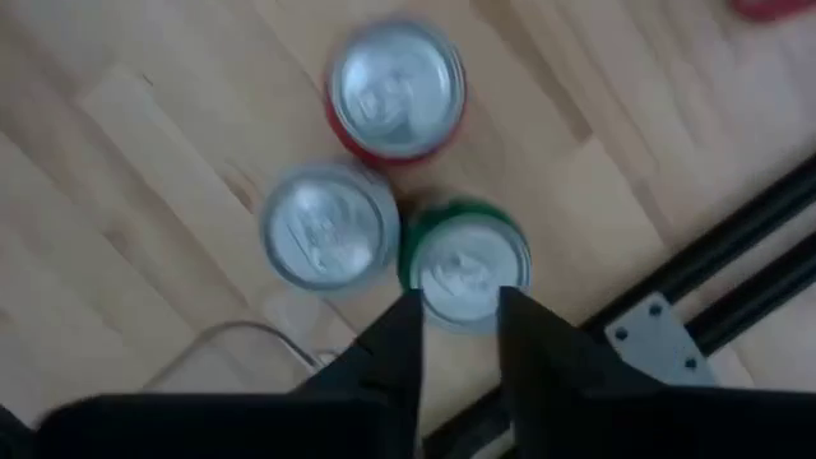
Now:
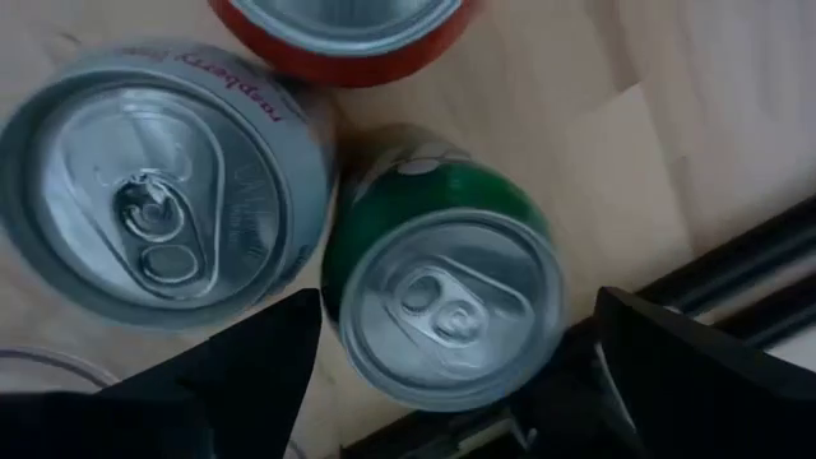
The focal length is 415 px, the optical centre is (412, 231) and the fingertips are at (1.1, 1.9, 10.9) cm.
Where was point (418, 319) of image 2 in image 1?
[452, 279]
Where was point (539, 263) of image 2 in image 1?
[514, 246]
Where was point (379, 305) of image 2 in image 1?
[430, 275]
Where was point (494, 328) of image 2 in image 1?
[492, 278]
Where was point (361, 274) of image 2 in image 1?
[418, 260]
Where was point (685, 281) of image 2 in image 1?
[666, 270]
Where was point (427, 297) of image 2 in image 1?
[455, 267]
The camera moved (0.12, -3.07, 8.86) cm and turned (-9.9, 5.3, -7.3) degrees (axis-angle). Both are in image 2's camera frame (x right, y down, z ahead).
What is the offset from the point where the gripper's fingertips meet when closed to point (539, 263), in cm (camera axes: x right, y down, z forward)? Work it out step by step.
In image 1: (514, 246)
Lens distortion: small
Without the rotation = (514, 246) rotated by (9.9, -5.3, 7.3) degrees = (476, 185)
Disparity in y = 185 - 263 = -78 px
Pixels from centre = 185 - 231 = -46 px
Depth = (focal length × move down - pixels from centre × move ahead) / disparity = (415 × (-3.07) - (-46) × 8.86) / (-78) = (-1274.05 - (-407.56)) / (-78) = -866.49 / (-78) = 11.1 cm
Right of the camera = (x - centre x) × depth / focal length = (539 - 412) × 11.1 / 415 = 3.4 cm
Down from the camera = (y - centre y) × depth / focal length = (263 - 231) × 11.1 / 415 = 0.9 cm
From the fingertips = (right, down, depth) - fingertips = (3.4, 0.9, 11.1) - (1.1, 1.9, 10.9) = (2.3, -1.0, 0.2) cm
If I closed now, would that point be between the fingertips? maybe
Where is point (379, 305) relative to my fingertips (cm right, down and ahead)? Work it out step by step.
In image 1: (430, 275)
Lens distortion: small
Without the rotation = (430, 275) rotated by (9.9, -5.3, 7.3) degrees = (390, 203)
Disparity in y = 203 - 305 = -102 px
Pixels from centre = 203 - 231 = -28 px
Depth = (focal length × move down - pixels from centre × move ahead) / disparity = (415 × (-3.07) - (-28) × 8.86) / (-102) = (-1274.05 - (-248.08)) / (-102) = -1025.97 / (-102) = 10.1 cm
Right of the camera = (x - centre x) × depth / focal length = (379 - 412) × 10.1 / 415 = -0.8 cm
Down from the camera = (y - centre y) × depth / focal length = (305 - 231) × 10.1 / 415 = 1.8 cm
From the fingertips = (right, down, depth) - fingertips = (-0.8, 1.8, 10.1) - (1.1, 1.9, 10.9) = (-1.9, -0.1, -0.8) cm
If I closed now, would that point be between the fingertips? yes
